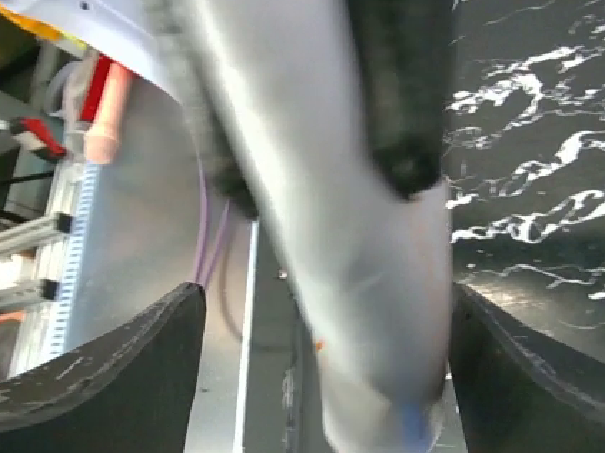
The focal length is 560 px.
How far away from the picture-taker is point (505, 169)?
1.617 feet

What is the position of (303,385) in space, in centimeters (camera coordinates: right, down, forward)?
(0.2, 15.3, 54.0)

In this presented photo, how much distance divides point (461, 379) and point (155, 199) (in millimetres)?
696

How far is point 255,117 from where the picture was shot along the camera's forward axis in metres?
0.056

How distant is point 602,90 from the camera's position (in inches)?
18.24

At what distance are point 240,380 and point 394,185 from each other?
1.830 feet

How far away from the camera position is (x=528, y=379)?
0.087 meters

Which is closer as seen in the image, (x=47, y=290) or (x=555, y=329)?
(x=555, y=329)

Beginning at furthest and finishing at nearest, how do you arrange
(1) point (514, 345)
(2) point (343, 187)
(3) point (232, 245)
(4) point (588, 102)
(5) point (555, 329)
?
(3) point (232, 245) > (4) point (588, 102) > (5) point (555, 329) > (1) point (514, 345) > (2) point (343, 187)

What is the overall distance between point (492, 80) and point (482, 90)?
0.013 m

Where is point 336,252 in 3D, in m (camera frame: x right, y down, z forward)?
(0.004, 0.003, 0.069)

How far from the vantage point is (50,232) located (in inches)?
34.73

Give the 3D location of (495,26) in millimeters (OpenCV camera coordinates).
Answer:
(193, -201, 549)

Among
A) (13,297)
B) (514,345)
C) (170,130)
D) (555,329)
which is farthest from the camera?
(13,297)

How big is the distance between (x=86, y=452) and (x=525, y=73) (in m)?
0.525

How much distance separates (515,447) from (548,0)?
53.8 cm

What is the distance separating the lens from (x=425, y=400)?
0.111 meters

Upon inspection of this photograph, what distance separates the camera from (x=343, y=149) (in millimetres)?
58

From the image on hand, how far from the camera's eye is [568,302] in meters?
0.425

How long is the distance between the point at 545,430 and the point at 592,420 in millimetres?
16

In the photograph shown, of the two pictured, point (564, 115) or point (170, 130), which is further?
point (170, 130)

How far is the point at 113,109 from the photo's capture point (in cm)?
87.6

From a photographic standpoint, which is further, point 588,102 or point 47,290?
point 47,290
